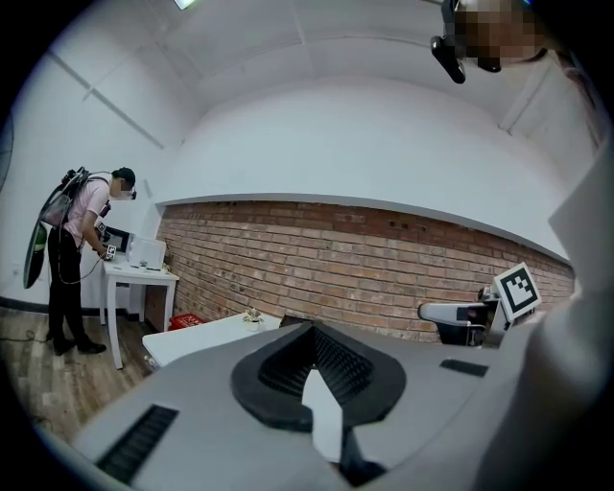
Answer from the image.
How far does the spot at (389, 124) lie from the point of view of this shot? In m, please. I'd say 0.721 m.
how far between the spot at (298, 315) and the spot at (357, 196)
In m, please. Somewhere around 0.691 m.
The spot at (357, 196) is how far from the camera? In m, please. Depth: 0.667 m.
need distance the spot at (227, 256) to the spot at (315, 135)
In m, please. It's about 1.006 m.
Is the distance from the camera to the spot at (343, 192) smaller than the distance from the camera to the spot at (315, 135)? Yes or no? Yes
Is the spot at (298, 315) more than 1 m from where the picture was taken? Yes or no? No
